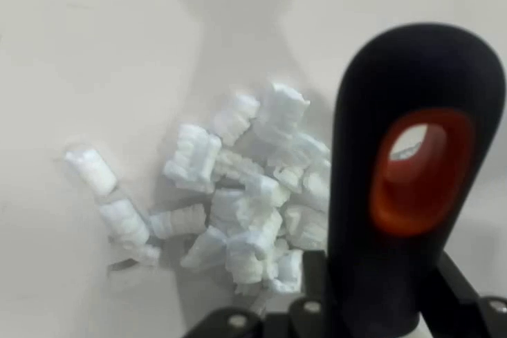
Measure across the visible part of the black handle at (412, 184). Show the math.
Actual size ~ 3.5 cm
Opposite edges: (333, 152), (461, 204)
Apparent size = sqrt((461 - 333)**2 + (204 - 152)**2) = 138 px
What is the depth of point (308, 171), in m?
0.296
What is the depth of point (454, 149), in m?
0.115
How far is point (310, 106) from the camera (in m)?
0.281
